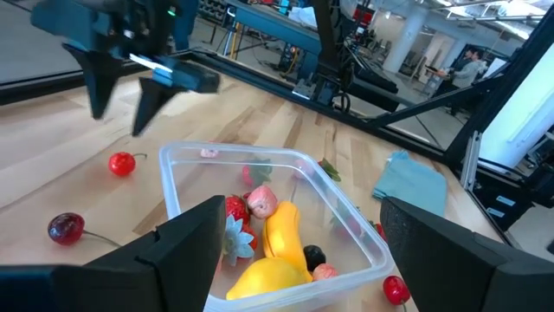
Input: If the tupperware were picked up and set down right beside the yellow lemon-shaped fruit located at 270,276, would it have moved mostly toward the camera or away from the camera?
Output: Toward the camera.
Input: Suppose one were moved onto the camera's line of sight to the other, both keeping their distances. Which of the tupperware or the yellow lemon-shaped fruit located at 270,276 would be blocked?
Output: The tupperware.
Input: In pixel coordinates where y counts downward from the top row, which of the red strawberry located at 235,204 or the yellow lemon-shaped fruit located at 270,276 has the smaller y value?
Output: The red strawberry.
